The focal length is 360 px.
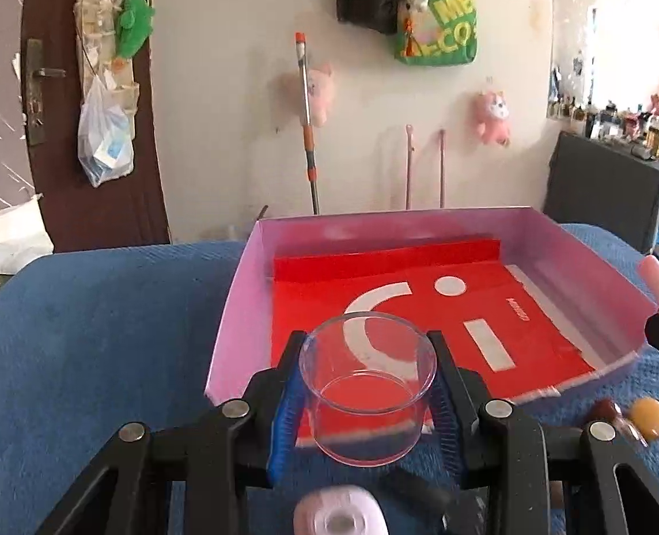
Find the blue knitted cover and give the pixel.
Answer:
(51, 343)

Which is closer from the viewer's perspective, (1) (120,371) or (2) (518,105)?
(1) (120,371)

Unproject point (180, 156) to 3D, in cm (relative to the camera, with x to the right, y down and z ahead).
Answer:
(-63.2, -45.2, 134.6)

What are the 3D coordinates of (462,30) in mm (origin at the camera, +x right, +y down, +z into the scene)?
(462, -851, 1009)

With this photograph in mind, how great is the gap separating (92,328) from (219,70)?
1.22 m

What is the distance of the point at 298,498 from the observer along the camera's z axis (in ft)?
0.57

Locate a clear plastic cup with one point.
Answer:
(367, 389)

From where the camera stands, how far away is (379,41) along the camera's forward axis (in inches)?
45.50

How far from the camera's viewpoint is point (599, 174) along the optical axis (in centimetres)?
111.1

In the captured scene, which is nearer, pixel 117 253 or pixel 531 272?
pixel 531 272

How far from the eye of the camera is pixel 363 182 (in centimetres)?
144.4

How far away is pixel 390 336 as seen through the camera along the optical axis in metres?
0.12

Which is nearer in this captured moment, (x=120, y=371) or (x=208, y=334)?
(x=120, y=371)

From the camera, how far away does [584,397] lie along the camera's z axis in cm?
20.7

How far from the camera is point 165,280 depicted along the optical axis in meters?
0.38

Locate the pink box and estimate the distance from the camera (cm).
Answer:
(235,321), 23.6 cm

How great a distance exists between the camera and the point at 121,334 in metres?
0.30

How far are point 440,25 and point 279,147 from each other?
30.69 inches

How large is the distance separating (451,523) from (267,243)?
297 mm

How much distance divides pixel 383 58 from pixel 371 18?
202mm
